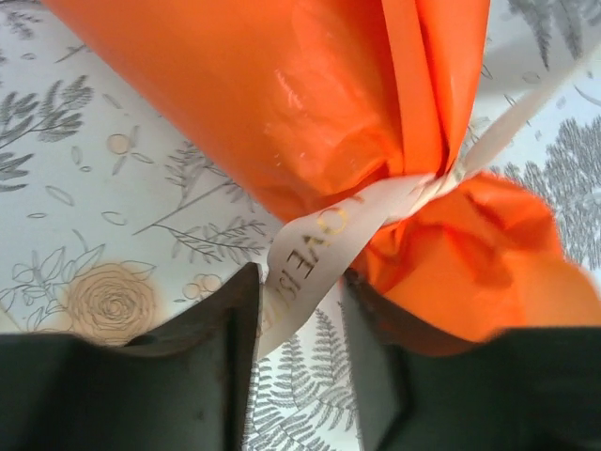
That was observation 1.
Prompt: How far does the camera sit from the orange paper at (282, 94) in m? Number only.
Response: 0.121

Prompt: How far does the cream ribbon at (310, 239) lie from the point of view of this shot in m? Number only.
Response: 0.125

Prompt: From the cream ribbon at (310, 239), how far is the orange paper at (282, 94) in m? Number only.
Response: 0.049

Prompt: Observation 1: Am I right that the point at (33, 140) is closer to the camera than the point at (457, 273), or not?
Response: No

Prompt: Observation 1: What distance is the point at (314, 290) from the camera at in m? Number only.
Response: 0.128

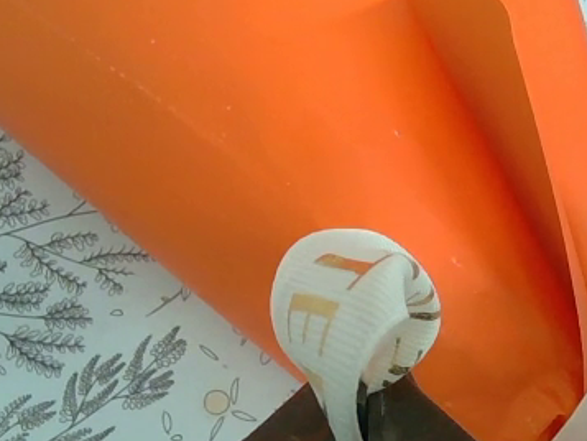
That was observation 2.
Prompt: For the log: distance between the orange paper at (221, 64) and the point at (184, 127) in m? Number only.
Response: 0.019

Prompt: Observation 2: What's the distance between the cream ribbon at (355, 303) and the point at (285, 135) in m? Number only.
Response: 0.085

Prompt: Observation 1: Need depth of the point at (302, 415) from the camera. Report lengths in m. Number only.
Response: 0.202

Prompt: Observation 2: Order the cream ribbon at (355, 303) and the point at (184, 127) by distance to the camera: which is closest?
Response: cream ribbon at (355, 303)

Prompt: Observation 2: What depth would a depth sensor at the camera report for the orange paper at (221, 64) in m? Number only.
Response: 0.171

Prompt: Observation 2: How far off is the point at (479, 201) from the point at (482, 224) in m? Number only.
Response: 0.007

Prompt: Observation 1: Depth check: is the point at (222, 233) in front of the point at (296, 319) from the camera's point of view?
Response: No

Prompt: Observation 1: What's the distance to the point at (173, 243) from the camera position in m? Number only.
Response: 0.176

